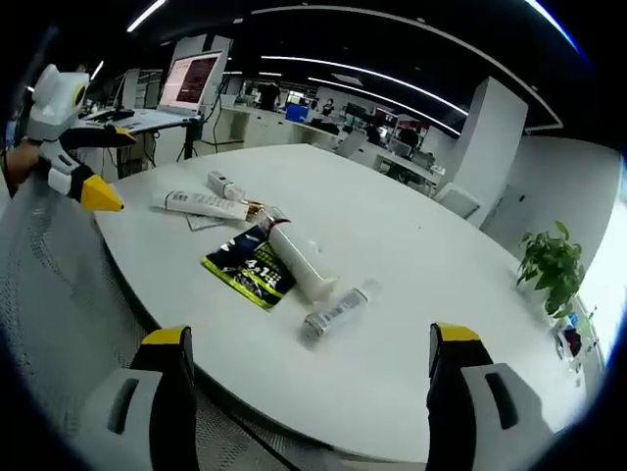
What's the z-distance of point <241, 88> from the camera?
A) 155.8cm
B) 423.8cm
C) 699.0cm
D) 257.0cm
B

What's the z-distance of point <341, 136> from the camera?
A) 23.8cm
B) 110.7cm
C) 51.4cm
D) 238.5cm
D

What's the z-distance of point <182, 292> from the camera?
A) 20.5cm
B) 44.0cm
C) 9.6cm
A

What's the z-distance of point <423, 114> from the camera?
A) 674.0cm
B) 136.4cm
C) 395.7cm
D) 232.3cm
C

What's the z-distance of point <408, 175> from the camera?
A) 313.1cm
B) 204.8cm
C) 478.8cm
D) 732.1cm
A

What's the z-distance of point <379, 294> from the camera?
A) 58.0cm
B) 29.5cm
B

